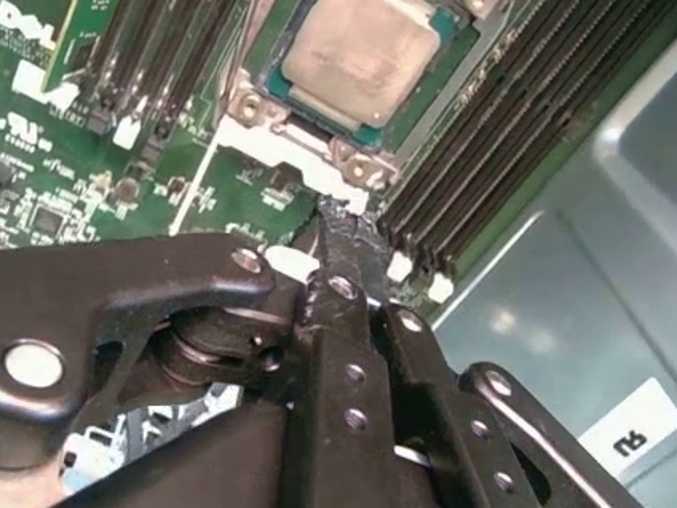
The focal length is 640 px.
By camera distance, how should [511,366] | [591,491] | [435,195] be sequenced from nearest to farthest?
[591,491] → [511,366] → [435,195]

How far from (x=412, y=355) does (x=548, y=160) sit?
15.8cm

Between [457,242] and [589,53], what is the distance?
8.2 cm

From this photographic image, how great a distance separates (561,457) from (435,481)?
2.9 centimetres

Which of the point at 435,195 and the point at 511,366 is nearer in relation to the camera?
the point at 511,366

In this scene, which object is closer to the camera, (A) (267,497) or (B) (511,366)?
(A) (267,497)

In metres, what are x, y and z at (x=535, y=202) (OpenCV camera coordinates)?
(0.077, -0.020, 0.255)

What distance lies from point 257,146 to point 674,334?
142 mm

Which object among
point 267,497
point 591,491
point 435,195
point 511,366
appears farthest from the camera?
point 435,195

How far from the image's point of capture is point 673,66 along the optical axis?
0.228 m

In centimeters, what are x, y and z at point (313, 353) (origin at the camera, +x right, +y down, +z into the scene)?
(-0.4, 1.5, 9.3)

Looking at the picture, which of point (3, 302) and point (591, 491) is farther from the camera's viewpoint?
point (591, 491)

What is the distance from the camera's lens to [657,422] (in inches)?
6.53

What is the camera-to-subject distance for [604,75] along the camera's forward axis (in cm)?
23.2

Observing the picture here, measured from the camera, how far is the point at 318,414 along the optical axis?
7.8 cm

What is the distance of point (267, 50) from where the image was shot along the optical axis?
0.717ft

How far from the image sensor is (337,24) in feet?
0.690

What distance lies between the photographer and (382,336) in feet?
0.402

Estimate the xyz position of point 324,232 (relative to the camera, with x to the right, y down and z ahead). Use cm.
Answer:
(-0.3, -0.5, 14.8)

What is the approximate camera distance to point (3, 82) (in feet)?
0.724

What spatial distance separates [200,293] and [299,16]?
0.143 metres

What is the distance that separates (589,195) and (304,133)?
10.3cm

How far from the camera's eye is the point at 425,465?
91 millimetres
